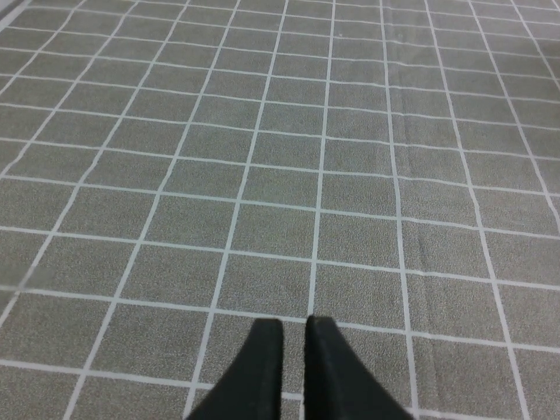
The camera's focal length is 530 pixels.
[INFO] measured depth of pixel 55,368: 23 centimeters
[INFO] closer one (pixel 408,347, pixel 428,86): pixel 408,347
[INFO] depth order pixel 98,107 vs pixel 247,322 - farther: pixel 98,107
